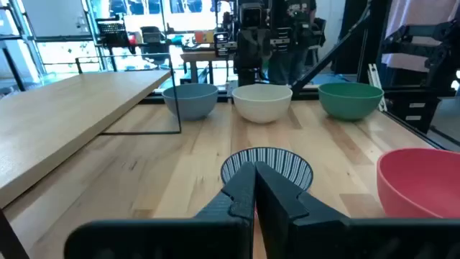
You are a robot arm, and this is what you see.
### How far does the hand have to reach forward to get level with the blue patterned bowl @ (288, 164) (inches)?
around 8.5 in

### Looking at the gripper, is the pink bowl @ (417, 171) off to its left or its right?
right

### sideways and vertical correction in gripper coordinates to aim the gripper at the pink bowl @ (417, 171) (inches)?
right: 9.6 in / down: 4.1 in

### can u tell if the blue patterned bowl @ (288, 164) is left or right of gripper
right

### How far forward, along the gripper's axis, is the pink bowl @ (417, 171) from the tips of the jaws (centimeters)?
around 18.4 cm

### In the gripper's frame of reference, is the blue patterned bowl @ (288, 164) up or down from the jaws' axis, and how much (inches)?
down: 4.3 in

